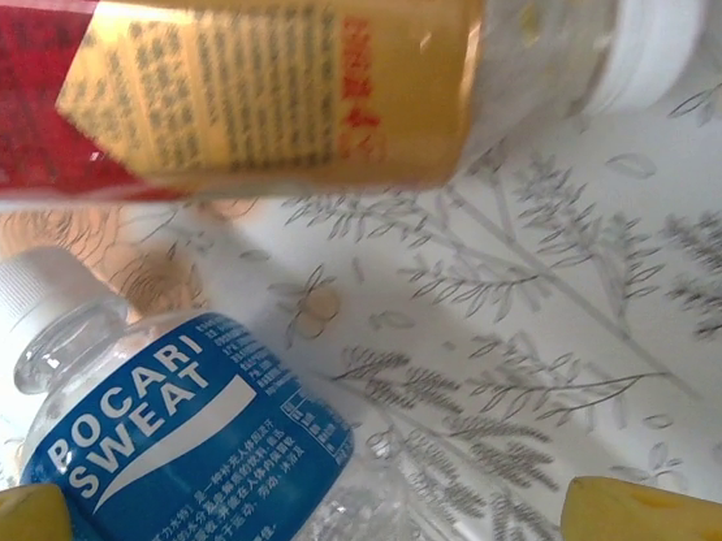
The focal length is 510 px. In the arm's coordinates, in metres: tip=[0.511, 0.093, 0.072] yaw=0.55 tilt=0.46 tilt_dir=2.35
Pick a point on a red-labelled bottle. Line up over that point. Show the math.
Red-labelled bottle: at (216, 91)
Spot straight below the gripper: (315, 505)
Offset right in the picture ≈ -0.017 m
Offset up in the picture ≈ 0.076 m
Picture right, in the arm's axes = (cos(yaw), sin(yaw)) = (cos(0.55), sin(0.55)) = (0.853, 0.523)
Picture up, in the arm's axes = (-sin(yaw), cos(yaw)) = (-0.523, 0.853)
Move = offset right × picture right + offset up × picture up = -0.017 × (0.853, 0.523) + 0.076 × (-0.523, 0.853) = (-0.054, 0.056) m
Goal = tip + move = (0.511, 0.093) + (-0.054, 0.056) = (0.457, 0.149) m
Length of the move = √((-0.054)² + 0.056²) = 0.078 m
Lined up before the move (within 0.02 m)? 0.078 ≥ 0.02, so no
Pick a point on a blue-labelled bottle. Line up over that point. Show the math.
Blue-labelled bottle: at (187, 455)
Spot straight below the gripper: (315, 505)
Offset right in the picture ≈ -0.022 m
Offset up in the picture ≈ 0.011 m
Picture right, in the arm's axes = (cos(yaw), sin(yaw)) = (cos(0.55), sin(0.55)) = (0.853, 0.523)
Picture up, in the arm's axes = (-sin(yaw), cos(yaw)) = (-0.523, 0.853)
Move = offset right × picture right + offset up × picture up = -0.022 × (0.853, 0.523) + 0.011 × (-0.523, 0.853) = (-0.025, -0.002) m
Goal = tip + move = (0.511, 0.093) + (-0.025, -0.002) = (0.486, 0.091) m
Length of the move = √((-0.025)² + (-0.002)²) = 0.025 m
Lined up before the move (within 0.02 m)? 0.025 ≥ 0.02, so no
